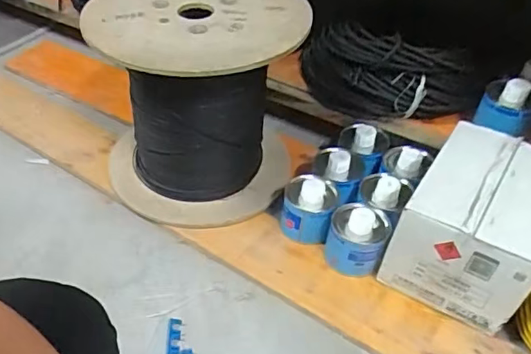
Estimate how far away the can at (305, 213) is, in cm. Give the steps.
Edge pixels: (308, 174), (308, 244)
Actual size ~ 13.1 cm
Size in pixels = 244 - 174 = 70 px
Focal length ~ 510 px
Distance from the camera = focal length * actual size / size in pixels = 510 * 13.1 / 70 = 95.4 cm
